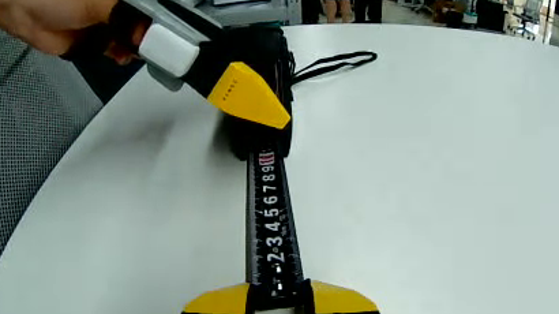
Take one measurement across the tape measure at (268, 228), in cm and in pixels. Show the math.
Physical span ≈ 2.4 cm
Opposite edges: (247, 232), (294, 225)
Apparent span = √((294 − 247)² + (232 − 225)²) = 48 px
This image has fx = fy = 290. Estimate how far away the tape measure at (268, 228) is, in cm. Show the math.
Distance = focal length × physical span / apparent span = 290 × 2.4 / 48 = 14.5 cm
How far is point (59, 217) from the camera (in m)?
0.17
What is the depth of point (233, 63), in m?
0.16
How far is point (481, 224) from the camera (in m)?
0.14
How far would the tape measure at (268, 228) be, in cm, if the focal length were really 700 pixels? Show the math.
Distance = focal length × physical span / apparent span = 700 × 2.4 / 48 = 35.0 cm
